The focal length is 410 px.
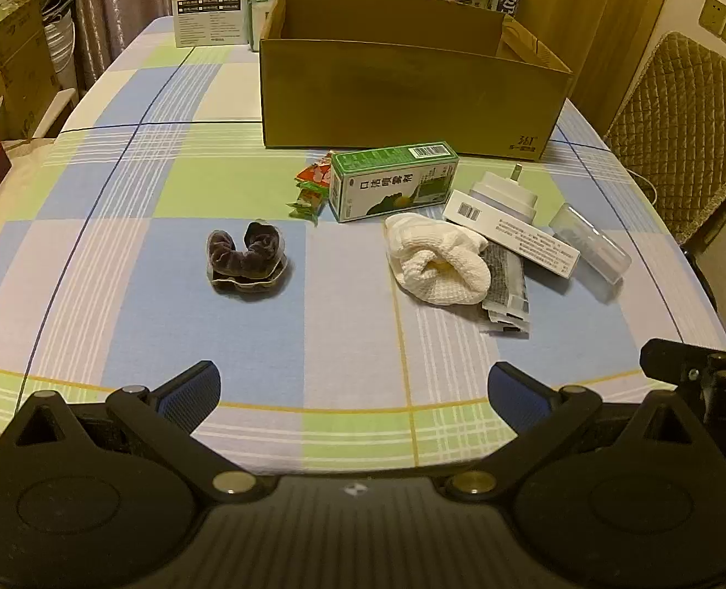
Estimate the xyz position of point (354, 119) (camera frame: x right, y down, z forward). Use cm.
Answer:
(-0.8, -18.1, 39.9)

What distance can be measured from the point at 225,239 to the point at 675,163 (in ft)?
3.231

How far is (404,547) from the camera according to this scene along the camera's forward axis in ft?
0.157

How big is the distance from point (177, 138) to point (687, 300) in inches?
24.24

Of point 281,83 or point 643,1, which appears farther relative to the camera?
point 643,1

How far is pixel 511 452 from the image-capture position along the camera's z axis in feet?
0.226

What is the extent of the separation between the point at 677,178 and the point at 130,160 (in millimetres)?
1066

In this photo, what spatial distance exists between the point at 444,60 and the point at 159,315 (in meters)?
0.342

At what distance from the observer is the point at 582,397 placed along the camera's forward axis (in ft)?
0.279

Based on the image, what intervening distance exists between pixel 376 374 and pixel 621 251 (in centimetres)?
24.2

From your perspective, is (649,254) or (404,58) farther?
(649,254)

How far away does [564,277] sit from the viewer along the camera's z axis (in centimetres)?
32.2

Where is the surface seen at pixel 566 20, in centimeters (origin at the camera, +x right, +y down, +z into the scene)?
(49.9, -65.0, 73.4)

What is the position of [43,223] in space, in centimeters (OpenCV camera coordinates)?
(-32.6, -6.7, 32.2)

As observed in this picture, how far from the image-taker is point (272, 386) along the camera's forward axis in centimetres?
26.8

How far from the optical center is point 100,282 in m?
0.294

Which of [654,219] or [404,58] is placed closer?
[404,58]

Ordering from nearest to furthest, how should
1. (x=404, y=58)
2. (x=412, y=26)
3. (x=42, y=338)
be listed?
(x=42, y=338)
(x=404, y=58)
(x=412, y=26)

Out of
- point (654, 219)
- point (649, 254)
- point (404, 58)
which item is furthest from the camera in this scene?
point (654, 219)

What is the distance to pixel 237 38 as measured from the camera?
0.568 m

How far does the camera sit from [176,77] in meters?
0.500

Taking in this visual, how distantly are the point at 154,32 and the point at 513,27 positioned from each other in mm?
653

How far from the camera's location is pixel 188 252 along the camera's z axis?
0.325 m
